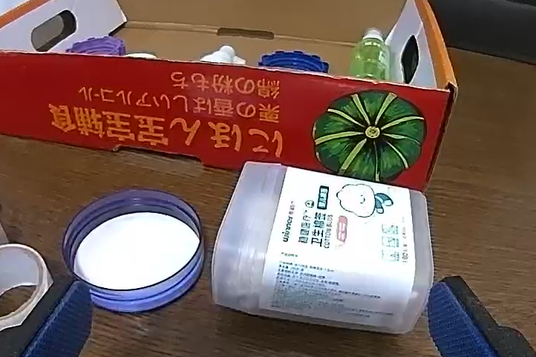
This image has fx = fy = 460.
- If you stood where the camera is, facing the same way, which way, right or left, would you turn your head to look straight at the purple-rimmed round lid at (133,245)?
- Left
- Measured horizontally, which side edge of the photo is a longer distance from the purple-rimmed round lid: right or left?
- Right
